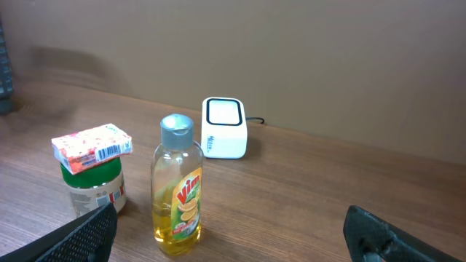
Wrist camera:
**Would it be incorrect to say the bottle at (177, 162) sits farther from the lens than the white barcode scanner?**
yes

**If depth is the z coordinate along the optical axis, pointing away from the lens, is the depth of the bottle at (177, 162) higher than that of the white barcode scanner?**
no

**Gripper yanks the bottle at (177, 162) sideways, camera view: which way does it go, right or left?**
right

